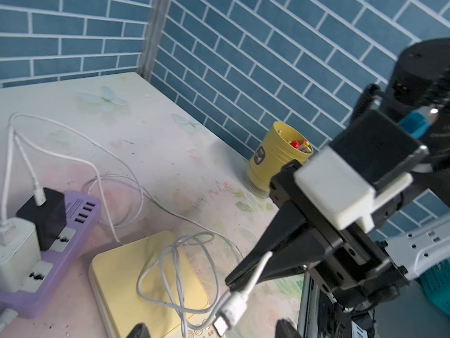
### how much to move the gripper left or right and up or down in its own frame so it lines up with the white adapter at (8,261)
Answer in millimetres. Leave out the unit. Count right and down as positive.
[-183, 55]

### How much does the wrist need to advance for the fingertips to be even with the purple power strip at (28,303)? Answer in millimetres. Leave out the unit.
101

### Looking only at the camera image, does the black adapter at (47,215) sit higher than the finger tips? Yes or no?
Yes

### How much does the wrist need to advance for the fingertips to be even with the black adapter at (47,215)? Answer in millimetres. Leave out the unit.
151

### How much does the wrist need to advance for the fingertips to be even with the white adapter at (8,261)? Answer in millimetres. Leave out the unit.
97

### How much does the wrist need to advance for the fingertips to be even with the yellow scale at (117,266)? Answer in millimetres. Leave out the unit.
163

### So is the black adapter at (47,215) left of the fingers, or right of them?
left

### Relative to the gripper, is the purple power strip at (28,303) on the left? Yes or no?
Yes

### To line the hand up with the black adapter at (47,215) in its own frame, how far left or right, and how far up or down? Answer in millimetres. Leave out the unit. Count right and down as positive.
[-179, 45]

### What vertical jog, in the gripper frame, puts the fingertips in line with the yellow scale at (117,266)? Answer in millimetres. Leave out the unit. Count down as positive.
125

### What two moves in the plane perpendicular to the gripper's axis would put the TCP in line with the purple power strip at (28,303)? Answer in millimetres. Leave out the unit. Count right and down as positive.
[-188, 113]

